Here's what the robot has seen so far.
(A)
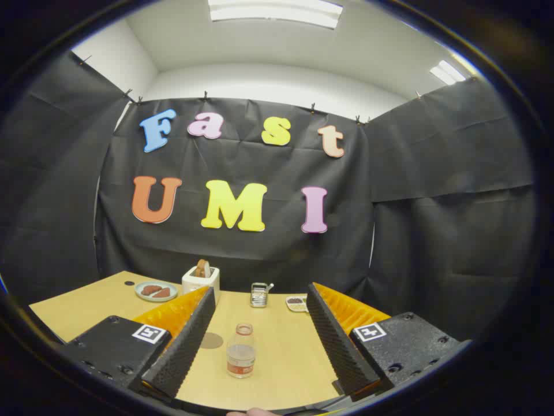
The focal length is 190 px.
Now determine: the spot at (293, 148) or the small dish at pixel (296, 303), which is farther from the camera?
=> the spot at (293, 148)
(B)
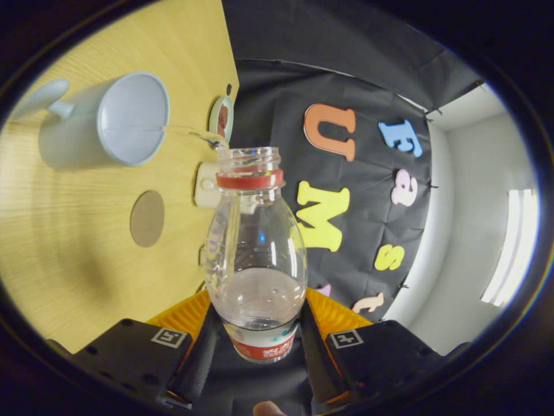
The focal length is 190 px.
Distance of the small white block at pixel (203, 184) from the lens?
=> roughly 433 mm
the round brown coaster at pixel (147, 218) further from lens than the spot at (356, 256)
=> no
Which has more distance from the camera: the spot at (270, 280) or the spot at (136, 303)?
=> the spot at (136, 303)
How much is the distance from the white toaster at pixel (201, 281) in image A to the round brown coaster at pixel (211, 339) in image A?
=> roughly 253 mm
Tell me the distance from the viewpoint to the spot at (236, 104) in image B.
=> roughly 786 mm
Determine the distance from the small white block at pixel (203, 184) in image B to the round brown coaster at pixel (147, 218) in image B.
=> roughly 195 mm
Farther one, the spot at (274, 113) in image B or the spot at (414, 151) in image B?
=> the spot at (414, 151) in image B
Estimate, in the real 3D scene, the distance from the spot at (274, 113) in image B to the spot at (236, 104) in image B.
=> roughly 197 mm
